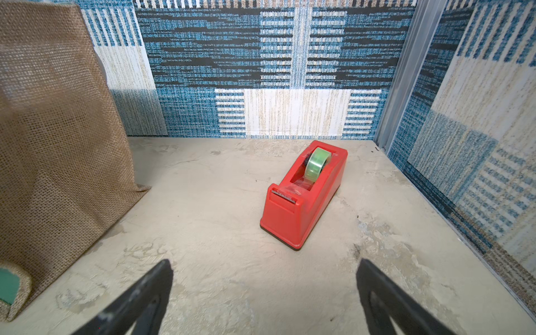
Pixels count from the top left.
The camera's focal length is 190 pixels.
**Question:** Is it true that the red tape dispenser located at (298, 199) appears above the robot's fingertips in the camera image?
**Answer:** yes

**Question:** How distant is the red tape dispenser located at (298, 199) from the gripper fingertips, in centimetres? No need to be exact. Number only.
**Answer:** 12

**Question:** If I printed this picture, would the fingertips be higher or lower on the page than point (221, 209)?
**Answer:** lower

